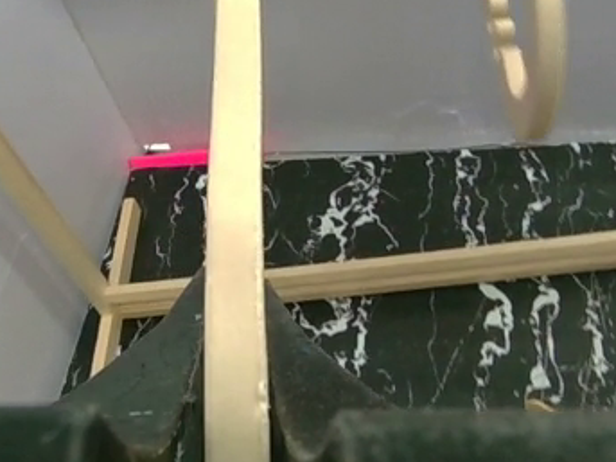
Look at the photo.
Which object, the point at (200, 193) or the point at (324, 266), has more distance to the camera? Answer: The point at (200, 193)
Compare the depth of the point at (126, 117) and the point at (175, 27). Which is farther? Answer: The point at (126, 117)
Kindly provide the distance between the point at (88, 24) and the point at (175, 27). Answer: 3.5 in
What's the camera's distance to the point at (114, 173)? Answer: 30.6 in
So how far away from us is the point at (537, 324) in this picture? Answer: 24.1 in
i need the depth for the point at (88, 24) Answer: 27.1 in
